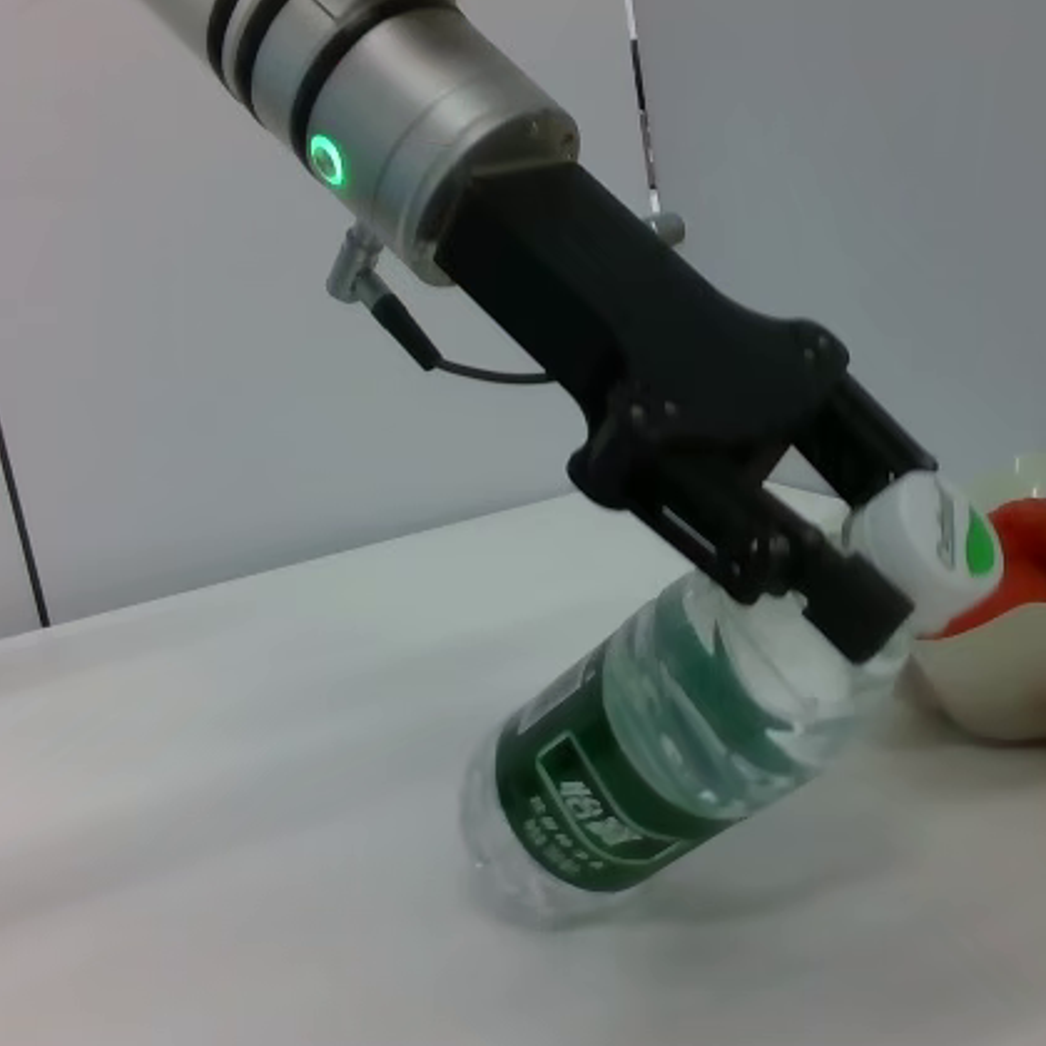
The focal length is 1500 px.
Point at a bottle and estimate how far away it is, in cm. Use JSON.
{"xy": [711, 708], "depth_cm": 35.0}
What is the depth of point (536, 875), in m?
0.411
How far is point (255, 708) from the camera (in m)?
0.642
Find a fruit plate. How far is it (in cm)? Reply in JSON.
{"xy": [1039, 673], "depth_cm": 45.9}
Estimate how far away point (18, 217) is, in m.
0.801
